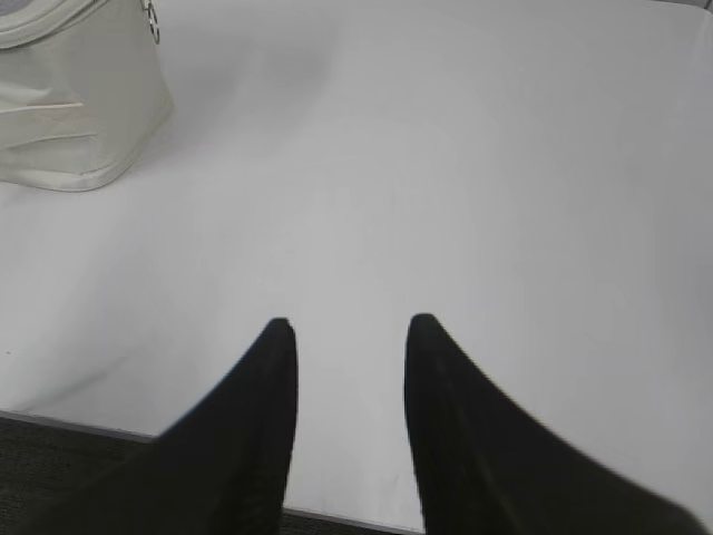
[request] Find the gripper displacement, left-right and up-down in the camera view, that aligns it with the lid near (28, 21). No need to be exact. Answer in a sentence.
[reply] To line the gripper up with the lid near (28, 21), it should move 171 mm to the left and 61 mm up.
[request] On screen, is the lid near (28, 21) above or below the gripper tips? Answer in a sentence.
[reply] The lid near (28, 21) appears above the gripper tips in the photo.
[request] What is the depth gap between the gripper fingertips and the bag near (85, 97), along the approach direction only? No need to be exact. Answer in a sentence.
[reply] In the gripper's forward direction, the gap from the tips to the bag near (85, 97) measures 265 mm.
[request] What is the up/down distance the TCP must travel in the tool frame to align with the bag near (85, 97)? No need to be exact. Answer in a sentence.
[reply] From the hand camera's perspective, the bag near (85, 97) is offset from the gripper centerline by 15 mm up.
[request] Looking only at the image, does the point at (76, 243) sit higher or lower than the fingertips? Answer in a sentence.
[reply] The point at (76, 243) is higher in the image.
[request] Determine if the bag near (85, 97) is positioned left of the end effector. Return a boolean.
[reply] True
